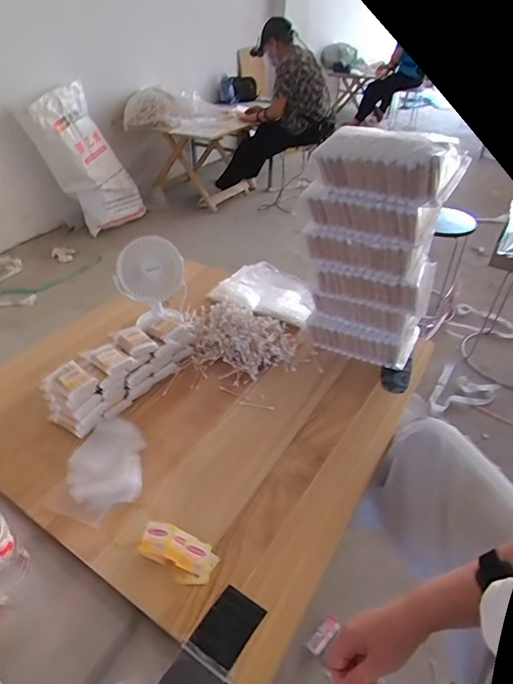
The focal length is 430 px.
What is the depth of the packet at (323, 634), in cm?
95.8
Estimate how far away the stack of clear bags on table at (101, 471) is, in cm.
73.5
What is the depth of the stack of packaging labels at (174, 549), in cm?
61.6
